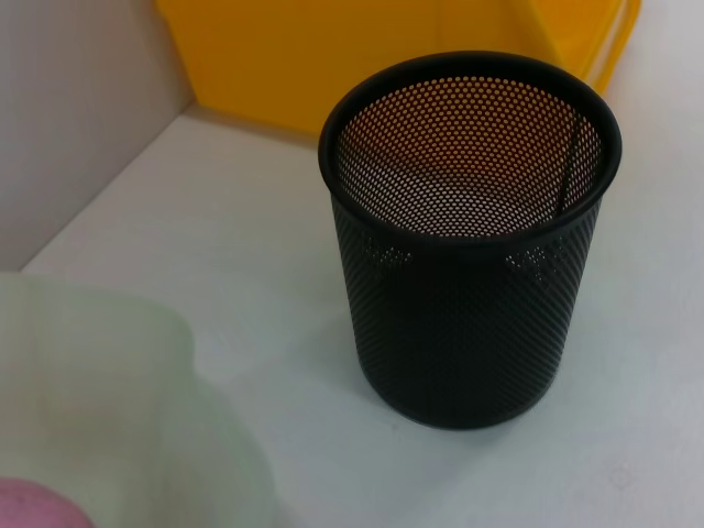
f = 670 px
### Estimate the physical length of the pen holder from the picture.
Approximately 12.7 centimetres

### Find the depth of the pen holder.
Approximately 16.7 centimetres

